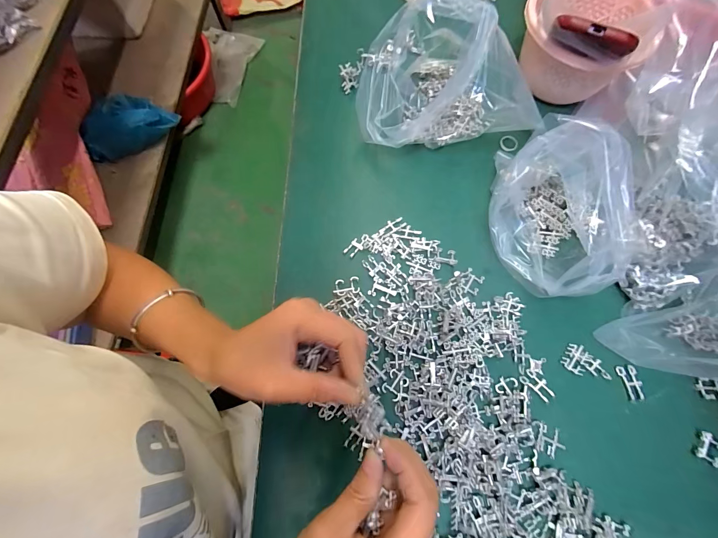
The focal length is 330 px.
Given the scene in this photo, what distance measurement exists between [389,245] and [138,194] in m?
0.94

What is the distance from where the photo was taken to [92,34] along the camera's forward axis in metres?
1.12

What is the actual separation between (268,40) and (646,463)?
5.630 feet

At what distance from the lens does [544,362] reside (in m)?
0.34

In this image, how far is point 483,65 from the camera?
32.7 centimetres

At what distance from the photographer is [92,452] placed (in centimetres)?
17.0

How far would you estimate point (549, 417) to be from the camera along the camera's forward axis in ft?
1.09

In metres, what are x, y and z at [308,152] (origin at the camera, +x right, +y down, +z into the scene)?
(-0.065, -0.150, 0.426)

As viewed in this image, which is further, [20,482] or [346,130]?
[346,130]

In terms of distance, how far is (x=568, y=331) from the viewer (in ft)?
1.16

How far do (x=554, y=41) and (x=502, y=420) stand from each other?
400 millimetres

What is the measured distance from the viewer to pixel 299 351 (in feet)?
0.76

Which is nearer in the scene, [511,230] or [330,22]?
[511,230]

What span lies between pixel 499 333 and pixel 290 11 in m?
1.66

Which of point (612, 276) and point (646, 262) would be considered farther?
point (646, 262)

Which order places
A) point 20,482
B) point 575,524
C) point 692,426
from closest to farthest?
point 20,482, point 575,524, point 692,426

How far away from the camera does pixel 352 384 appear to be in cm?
20.8

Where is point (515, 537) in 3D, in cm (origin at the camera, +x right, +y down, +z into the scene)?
(14.0, 24.0, 29.6)

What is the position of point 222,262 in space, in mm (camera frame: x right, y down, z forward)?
(-499, -24, 1207)

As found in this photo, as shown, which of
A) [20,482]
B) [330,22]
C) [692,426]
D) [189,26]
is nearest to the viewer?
[20,482]

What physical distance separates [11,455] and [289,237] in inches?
10.91

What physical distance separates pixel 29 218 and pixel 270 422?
0.824 ft

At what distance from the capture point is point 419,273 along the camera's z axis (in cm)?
37.1
